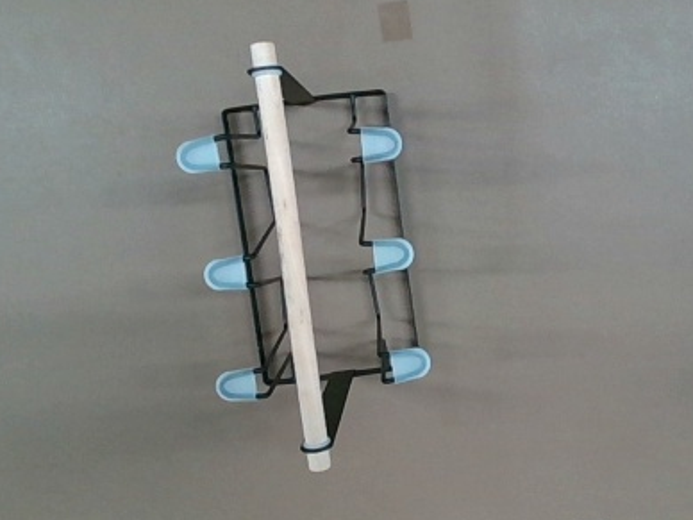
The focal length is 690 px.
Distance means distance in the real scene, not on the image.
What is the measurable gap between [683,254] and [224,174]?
383 mm

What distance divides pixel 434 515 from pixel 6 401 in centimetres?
37.6

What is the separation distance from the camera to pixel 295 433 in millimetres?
593

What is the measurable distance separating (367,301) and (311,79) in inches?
7.21

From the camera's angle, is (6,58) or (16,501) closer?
(6,58)

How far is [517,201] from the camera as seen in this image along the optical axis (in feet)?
1.82

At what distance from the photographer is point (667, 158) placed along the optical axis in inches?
21.35

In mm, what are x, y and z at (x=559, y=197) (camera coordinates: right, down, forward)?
(175, -51, 553)

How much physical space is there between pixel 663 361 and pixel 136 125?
0.48 metres

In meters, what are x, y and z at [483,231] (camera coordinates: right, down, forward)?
(0.112, -0.023, 0.561)

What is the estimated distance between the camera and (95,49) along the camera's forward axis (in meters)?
0.57

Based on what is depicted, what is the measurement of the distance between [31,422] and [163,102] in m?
0.29

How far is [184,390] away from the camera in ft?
1.95

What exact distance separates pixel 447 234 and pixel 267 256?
0.487 ft

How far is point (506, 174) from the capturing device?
554 millimetres

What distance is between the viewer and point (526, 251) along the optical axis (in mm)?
560

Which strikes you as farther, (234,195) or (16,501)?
(16,501)

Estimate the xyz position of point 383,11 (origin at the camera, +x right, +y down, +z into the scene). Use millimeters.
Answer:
(30, -195, 547)

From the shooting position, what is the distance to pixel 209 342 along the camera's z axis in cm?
58.9

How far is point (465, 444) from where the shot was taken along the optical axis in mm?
582

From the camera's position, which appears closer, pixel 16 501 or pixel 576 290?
pixel 576 290
